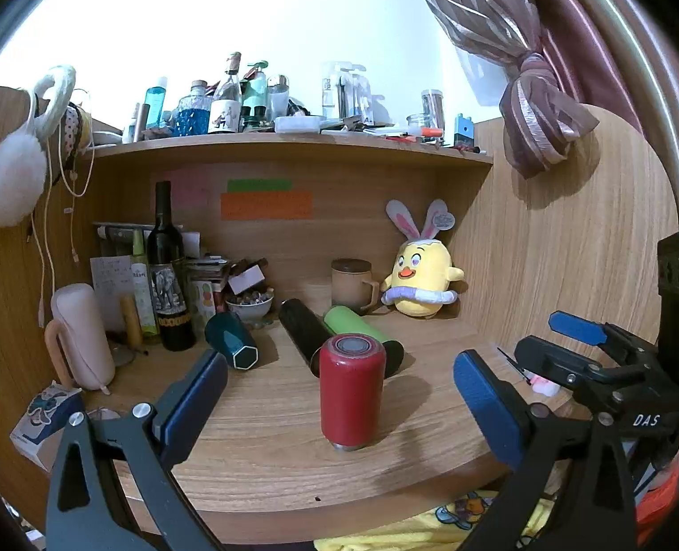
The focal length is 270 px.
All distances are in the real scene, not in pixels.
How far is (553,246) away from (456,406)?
293mm

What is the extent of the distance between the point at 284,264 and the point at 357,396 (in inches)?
17.85

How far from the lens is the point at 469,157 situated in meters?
0.44

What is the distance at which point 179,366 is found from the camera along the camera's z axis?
380 mm

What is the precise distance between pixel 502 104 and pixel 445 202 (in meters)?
0.34

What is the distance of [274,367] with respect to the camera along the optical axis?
1.359ft

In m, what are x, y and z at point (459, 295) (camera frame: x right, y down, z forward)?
(0.283, 0.047, 0.602)

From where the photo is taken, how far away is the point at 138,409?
0.06 metres

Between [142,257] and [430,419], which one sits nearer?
[430,419]

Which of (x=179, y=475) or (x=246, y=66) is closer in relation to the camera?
(x=179, y=475)

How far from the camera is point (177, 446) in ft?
0.20

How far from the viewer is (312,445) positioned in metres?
0.26

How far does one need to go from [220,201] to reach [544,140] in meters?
0.62

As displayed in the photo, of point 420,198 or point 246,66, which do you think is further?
point 420,198

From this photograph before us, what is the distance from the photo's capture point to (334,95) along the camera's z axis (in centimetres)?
50.9

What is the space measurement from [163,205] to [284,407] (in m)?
0.36

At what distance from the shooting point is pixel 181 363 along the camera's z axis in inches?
15.33

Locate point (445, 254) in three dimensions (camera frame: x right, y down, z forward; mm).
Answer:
(234, -46, 574)

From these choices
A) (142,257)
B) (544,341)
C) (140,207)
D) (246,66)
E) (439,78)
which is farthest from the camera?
(439,78)

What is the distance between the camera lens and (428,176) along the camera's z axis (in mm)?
660

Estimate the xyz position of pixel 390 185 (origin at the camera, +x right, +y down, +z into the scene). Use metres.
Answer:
(0.126, -0.223, 0.644)

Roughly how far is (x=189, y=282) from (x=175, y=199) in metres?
0.21

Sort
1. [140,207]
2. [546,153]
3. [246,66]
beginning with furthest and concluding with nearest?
[140,207]
[246,66]
[546,153]
